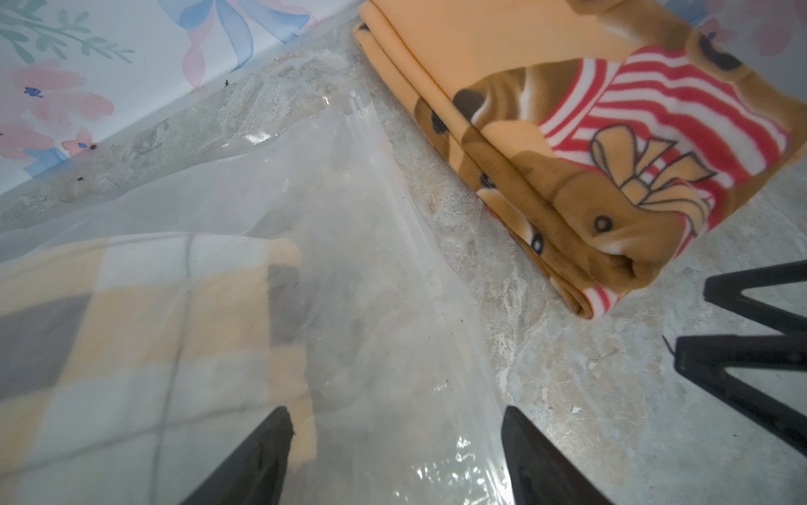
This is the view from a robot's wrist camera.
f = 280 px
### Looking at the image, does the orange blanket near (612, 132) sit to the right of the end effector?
yep

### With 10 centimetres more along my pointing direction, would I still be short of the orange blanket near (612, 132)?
yep

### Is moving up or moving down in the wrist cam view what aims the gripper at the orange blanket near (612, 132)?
up

